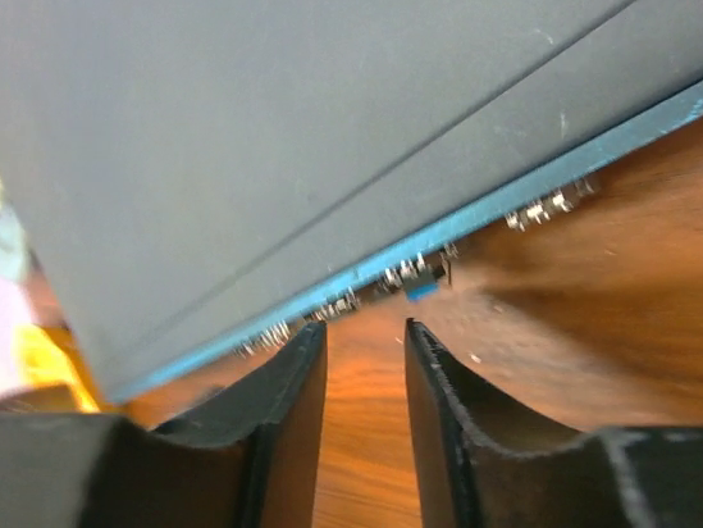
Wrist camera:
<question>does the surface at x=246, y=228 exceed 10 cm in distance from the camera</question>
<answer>yes</answer>
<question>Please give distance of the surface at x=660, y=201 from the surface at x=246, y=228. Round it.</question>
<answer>around 11 cm</answer>
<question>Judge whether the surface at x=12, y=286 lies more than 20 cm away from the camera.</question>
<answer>yes</answer>
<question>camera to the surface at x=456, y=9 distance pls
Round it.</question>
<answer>around 9 cm</answer>
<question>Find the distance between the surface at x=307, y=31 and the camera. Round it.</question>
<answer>around 12 cm</answer>
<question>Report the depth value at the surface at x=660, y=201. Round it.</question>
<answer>around 12 cm</answer>
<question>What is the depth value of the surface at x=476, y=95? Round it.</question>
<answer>around 9 cm</answer>
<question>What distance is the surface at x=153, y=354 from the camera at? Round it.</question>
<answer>around 24 cm</answer>
